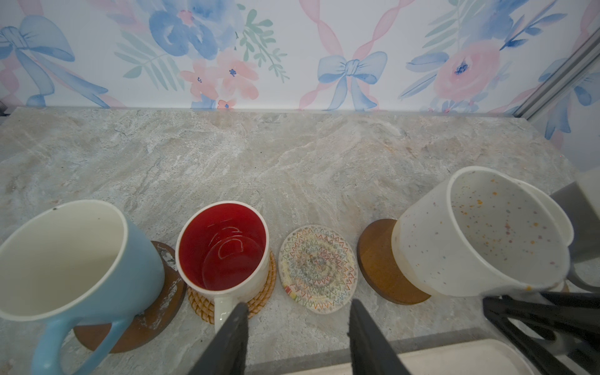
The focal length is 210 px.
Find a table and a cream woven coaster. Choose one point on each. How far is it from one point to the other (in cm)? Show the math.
Table: at (292, 156), depth ~ 38.3 cm
Cream woven coaster: at (317, 270), depth ~ 27.1 cm
Difference across the image ~ 15.8 cm
Depth difference = 38.3 - 27.1 = 11.2 cm
Straight-line distance = sqrt(difference across the image**2 + depth difference**2) = sqrt(15.8**2 + 11.2**2) = 19.4 cm
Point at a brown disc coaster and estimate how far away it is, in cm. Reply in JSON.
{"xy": [156, 315], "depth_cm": 22.4}
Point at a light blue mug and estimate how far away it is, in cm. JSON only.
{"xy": [65, 259], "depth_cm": 18.5}
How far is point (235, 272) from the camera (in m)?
0.260
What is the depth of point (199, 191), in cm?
32.5
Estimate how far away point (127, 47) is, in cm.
36.1
